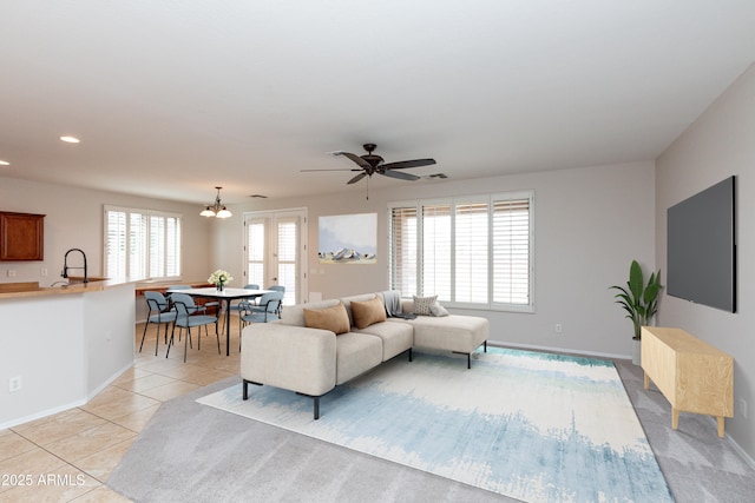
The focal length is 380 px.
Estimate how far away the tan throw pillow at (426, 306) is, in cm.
553.9
